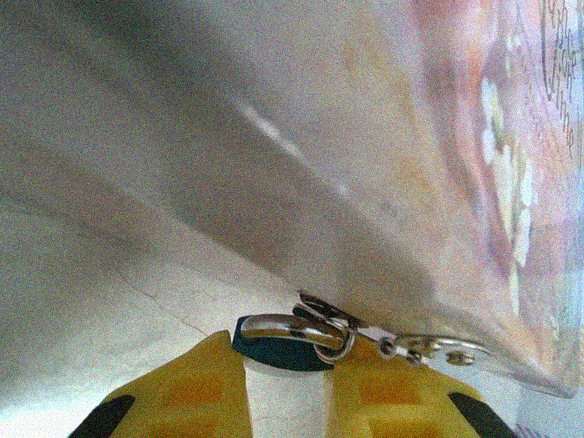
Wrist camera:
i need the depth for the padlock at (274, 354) About 3.2 inches.
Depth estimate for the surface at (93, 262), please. About 4.1 inches.
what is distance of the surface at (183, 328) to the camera About 5.0 inches.
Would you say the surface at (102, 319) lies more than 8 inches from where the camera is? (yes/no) No.
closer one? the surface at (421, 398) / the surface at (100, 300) The surface at (421, 398).
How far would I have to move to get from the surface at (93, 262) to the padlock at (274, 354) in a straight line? About 2.4 inches.
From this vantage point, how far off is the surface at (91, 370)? About 4.2 inches.
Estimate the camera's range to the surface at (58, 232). About 3.8 inches.
